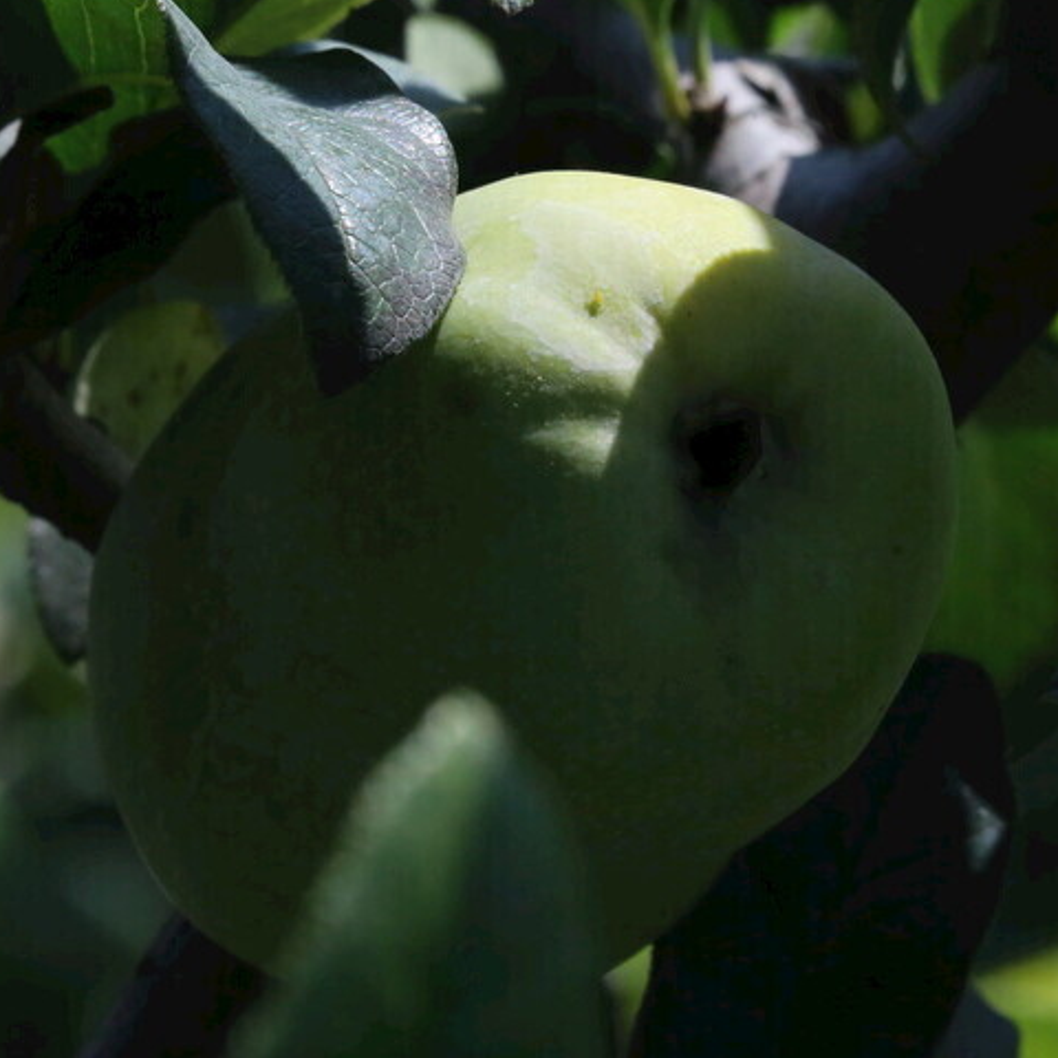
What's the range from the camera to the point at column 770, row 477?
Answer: About 32.2 centimetres from the camera.
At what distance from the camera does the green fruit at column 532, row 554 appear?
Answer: Roughly 30.7 centimetres.
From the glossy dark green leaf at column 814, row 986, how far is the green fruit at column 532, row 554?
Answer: Approximately 6.2 centimetres.
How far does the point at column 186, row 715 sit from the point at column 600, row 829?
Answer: Just about 3.9 centimetres.
